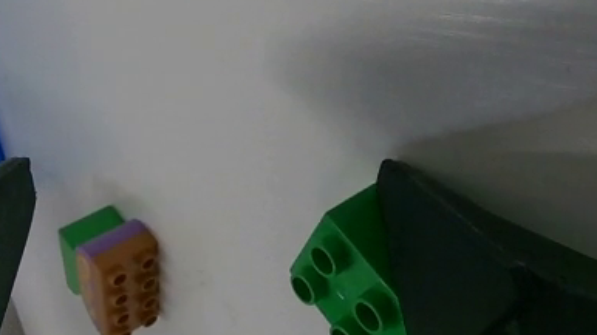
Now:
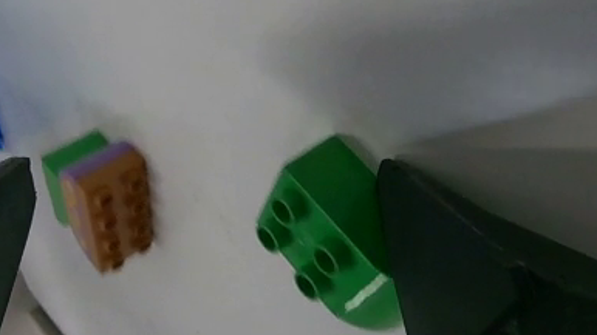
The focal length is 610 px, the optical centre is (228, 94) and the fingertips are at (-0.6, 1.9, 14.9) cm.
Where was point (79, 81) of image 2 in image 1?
[98, 160]
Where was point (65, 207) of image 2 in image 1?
[78, 279]
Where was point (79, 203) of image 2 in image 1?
[93, 278]
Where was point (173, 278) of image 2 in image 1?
out of view
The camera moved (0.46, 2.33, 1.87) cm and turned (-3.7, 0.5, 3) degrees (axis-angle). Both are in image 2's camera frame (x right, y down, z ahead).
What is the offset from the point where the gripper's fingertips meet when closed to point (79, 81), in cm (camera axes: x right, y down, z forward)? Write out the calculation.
Same point in image 1: (98, 160)
Lens distortion: small
Corrected for the turn = (98, 160) rotated by (3.7, -0.5, -3) degrees = (96, 127)
Shift in y = 127 - 81 = 46 px
Pixels from centre = 127 - 94 = 33 px
Depth = (focal length * move down - pixels from centre * move ahead) / shift = (610 * 2.33 - 33 * 1.87) / 46 = (1421.3 - 61.71) / 46 = 1359.59 / 46 = 29.6 cm
Right of the camera = (x - centre x) * depth / focal length = (79 - 228) * 29.6 / 610 = -7.2 cm
Down from the camera = (y - centre y) * depth / focal length = (81 - 94) * 29.6 / 610 = -0.6 cm
From the fingertips = (right, down, depth) - fingertips = (-7.2, -0.6, 29.6) - (-0.6, 1.9, 14.9) = (-6.6, -2.5, 14.7) cm
Between the fingers? no
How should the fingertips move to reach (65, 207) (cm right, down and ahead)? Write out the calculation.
Same point in image 1: (78, 279)
Lens distortion: small
Corrected for the turn = (78, 279) rotated by (3.7, -0.5, -3) degrees = (84, 245)
Shift in y = 245 - 207 = 38 px
Pixels from centre = 245 - 94 = 151 px
Depth = (focal length * move down - pixels from centre * move ahead) / shift = (610 * 2.33 - 151 * 1.87) / 38 = (1421.3 - 282.37) / 38 = 1138.93 / 38 = 30.0 cm
Right of the camera = (x - centre x) * depth / focal length = (65 - 228) * 30.0 / 610 = -8.0 cm
Down from the camera = (y - centre y) * depth / focal length = (207 - 94) * 30.0 / 610 = 5.6 cm
From the fingertips = (right, down, depth) - fingertips = (-8.0, 5.6, 30.0) - (-0.6, 1.9, 14.9) = (-7.4, 3.7, 15.1) cm
Between the fingers? no
